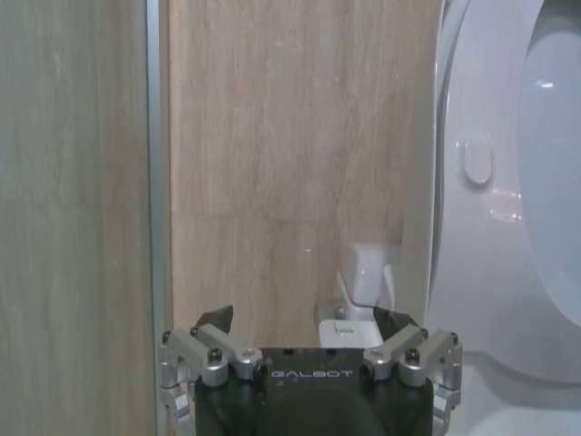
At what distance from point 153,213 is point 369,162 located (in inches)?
18.02

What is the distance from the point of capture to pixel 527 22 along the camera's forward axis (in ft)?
1.101

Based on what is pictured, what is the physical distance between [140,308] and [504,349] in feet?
2.015

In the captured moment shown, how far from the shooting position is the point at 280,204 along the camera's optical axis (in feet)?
2.091

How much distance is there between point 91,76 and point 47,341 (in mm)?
423

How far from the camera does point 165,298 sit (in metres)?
0.614

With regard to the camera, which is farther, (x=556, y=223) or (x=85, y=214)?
(x=85, y=214)

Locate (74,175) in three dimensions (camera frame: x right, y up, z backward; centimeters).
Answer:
(-44.2, 7.2, -60.3)

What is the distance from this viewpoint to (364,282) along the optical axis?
0.490 m

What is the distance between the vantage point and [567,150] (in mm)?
366

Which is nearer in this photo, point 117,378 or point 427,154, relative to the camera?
point 427,154

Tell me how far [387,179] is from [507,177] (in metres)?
0.345

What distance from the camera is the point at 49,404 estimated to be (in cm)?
64.1

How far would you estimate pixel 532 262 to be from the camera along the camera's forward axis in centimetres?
30.3

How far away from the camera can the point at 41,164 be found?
600 mm

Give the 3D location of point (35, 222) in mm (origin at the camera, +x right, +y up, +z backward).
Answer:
(-525, 1, -608)
